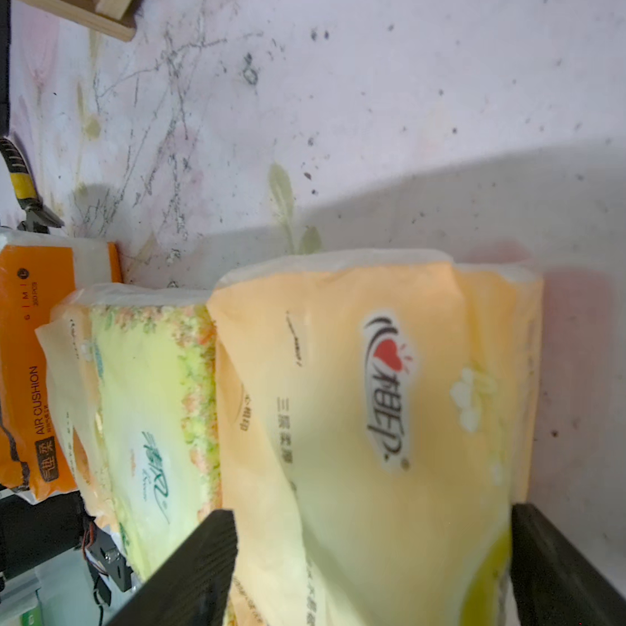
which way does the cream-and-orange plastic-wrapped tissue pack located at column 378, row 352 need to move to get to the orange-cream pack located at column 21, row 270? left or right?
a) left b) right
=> a)
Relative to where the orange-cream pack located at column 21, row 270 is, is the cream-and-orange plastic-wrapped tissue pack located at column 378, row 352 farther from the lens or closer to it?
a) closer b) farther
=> a)
